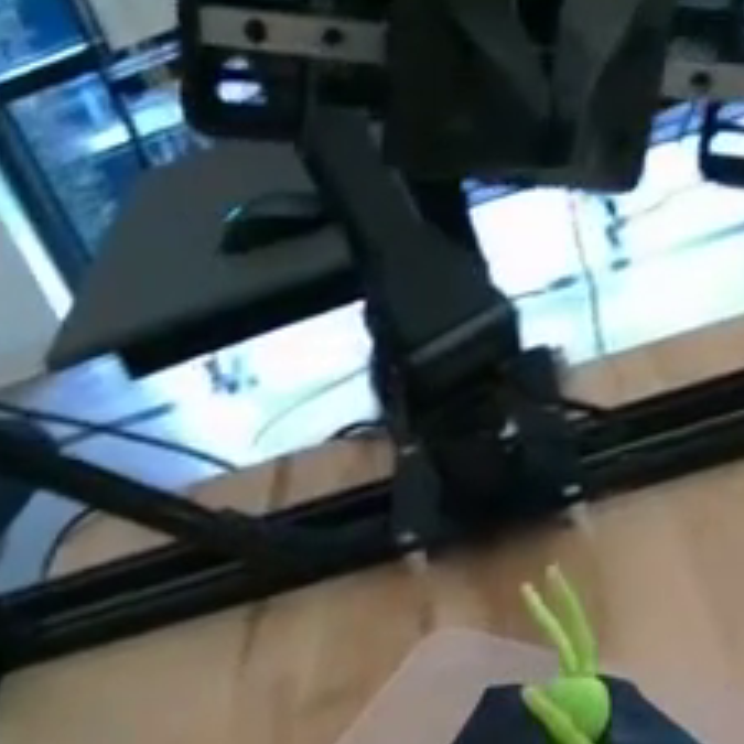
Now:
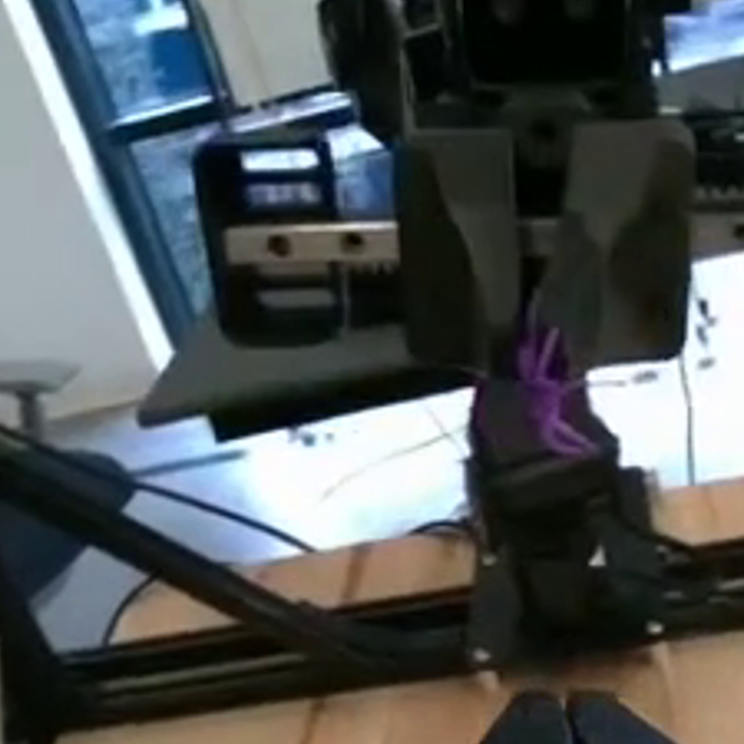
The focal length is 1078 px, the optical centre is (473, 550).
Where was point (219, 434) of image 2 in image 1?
[133, 372]
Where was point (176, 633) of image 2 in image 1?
[112, 559]
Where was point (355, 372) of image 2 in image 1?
[272, 286]
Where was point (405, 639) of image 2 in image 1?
[333, 535]
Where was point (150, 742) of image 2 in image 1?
[97, 666]
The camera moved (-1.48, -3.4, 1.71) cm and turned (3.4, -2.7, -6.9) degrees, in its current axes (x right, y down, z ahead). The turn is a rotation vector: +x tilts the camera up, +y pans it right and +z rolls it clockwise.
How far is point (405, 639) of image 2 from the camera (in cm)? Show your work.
In image 1: (333, 535)
Lens distortion: small
Corrected for the turn = (333, 535) rotated by (-3.4, 2.7, 6.9) degrees = (383, 585)
Parallax in y = 585 − 639 = -54 px
Pixels from centre = 585 − 550 = 35 px
Depth = (focal length × move down − pixels from centre × move ahead) ÷ parallax = (1078 × (-3.4) − 35 × 1.71) ÷ (-54) = (-3665.2 − 59.85) ÷ (-54) = -3725.05 ÷ (-54) = 69.0 cm
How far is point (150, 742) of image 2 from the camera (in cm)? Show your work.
In image 1: (97, 666)
Lens distortion: small
Corrected for the turn = (97, 666) rotated by (-3.4, 2.7, 6.9) degrees = (136, 686)
Parallax in y = 686 − 742 = -56 px
Pixels from centre = 686 − 550 = 136 px
Depth = (focal length × move down − pixels from centre × move ahead) ÷ parallax = (1078 × (-3.4) − 136 × 1.71) ÷ (-56) = (-3665.2 − 232.56) ÷ (-56) = -3897.76 ÷ (-56) = 69.6 cm
